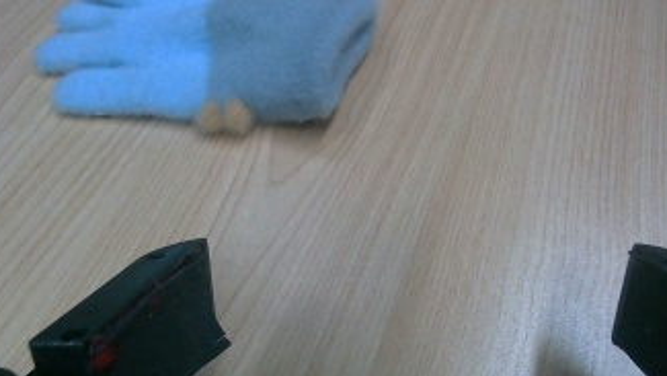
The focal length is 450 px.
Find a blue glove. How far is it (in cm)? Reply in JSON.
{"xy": [224, 64], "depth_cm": 15.0}
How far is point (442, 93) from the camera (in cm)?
15.7
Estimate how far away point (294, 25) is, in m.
0.151
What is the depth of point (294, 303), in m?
0.118
